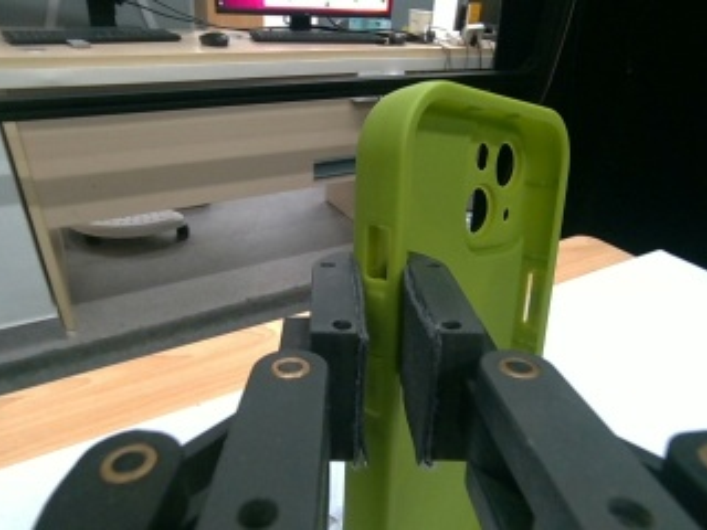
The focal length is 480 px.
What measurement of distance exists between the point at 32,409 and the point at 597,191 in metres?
1.572

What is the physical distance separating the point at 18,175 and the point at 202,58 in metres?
0.526

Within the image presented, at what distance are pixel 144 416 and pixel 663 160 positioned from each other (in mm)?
1436

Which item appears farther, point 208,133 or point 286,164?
point 286,164

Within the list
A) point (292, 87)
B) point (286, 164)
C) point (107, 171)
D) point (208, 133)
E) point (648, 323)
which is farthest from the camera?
point (286, 164)

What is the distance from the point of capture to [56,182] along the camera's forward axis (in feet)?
3.818

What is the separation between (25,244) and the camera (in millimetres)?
1160

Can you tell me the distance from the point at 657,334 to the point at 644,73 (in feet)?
3.753

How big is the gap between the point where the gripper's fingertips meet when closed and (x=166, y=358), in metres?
0.361

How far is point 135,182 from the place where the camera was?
126.8cm

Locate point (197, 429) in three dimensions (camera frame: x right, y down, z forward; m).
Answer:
(-0.111, 0.117, 0.335)

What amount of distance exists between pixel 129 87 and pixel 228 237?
985mm

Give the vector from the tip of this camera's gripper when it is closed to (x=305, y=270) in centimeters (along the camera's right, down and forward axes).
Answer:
(-17.7, 1.2, 160.6)

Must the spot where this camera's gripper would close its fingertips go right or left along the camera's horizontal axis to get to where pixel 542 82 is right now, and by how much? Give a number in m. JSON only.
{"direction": "right", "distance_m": 0.522}

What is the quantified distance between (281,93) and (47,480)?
0.893 meters

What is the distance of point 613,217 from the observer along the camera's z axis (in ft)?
4.890

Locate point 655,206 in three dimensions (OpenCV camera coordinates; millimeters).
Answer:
(831, -162, 1363)

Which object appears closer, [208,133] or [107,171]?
[107,171]

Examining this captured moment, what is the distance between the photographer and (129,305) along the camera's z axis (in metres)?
1.466

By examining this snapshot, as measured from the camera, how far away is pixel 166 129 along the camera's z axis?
1.238 metres

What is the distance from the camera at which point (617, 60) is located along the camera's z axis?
1.388 m

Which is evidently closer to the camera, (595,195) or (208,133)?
(208,133)

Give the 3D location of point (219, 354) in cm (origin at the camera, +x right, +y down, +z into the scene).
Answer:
(-12.3, 8.2, 43.4)

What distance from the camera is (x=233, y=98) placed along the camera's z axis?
0.975 meters

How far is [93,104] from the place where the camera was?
84.8 cm

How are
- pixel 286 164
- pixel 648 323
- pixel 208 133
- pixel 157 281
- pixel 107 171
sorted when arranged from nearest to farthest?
pixel 648 323, pixel 107 171, pixel 208 133, pixel 286 164, pixel 157 281

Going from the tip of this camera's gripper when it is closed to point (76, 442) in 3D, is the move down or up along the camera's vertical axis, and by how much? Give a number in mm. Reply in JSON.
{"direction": "down", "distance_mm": 123}
